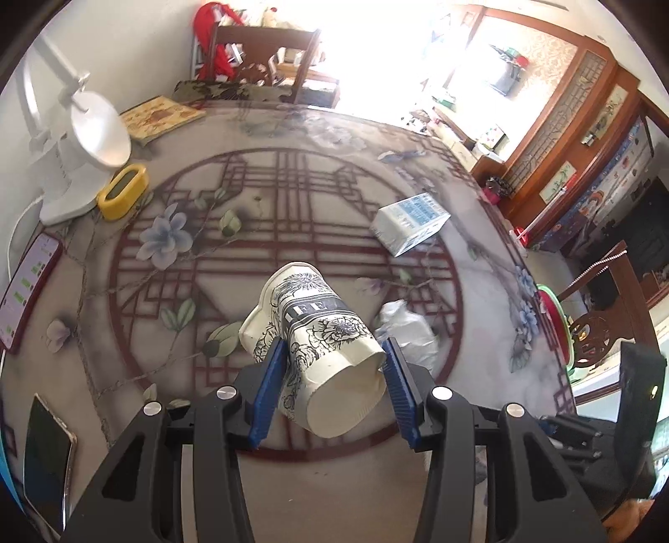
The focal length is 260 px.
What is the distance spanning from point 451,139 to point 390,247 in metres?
3.013

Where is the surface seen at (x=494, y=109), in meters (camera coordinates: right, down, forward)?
(1.923, -2.073, 2.118)

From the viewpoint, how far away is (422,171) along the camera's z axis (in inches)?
18.74

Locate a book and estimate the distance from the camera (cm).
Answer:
(161, 115), 37.0 cm

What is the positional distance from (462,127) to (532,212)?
137.0 cm

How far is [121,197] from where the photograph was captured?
0.222 metres

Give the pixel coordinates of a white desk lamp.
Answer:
(84, 138)

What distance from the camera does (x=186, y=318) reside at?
8.14 inches

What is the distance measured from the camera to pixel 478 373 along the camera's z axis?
258 mm

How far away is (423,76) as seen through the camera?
127.00 inches

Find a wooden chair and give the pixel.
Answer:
(268, 50)

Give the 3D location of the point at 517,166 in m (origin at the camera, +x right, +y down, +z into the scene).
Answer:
(1.881, -1.189, 1.966)

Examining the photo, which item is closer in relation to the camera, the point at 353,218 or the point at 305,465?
the point at 305,465

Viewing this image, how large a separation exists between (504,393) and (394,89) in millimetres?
4566

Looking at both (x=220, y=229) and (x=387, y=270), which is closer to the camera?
(x=220, y=229)

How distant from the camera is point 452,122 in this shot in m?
2.452

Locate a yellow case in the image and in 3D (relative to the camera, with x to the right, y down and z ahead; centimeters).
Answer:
(123, 190), at (-26.3, -11.4, 22.5)

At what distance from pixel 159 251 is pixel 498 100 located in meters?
3.533

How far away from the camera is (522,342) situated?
12.03 inches

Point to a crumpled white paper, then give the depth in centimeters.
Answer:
(408,330), 20.4 centimeters

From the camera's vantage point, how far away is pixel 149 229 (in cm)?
24.1

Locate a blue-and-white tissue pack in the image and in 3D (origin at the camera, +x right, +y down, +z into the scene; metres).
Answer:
(412,217), at (0.098, -0.081, 0.307)

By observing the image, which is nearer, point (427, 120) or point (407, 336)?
point (407, 336)
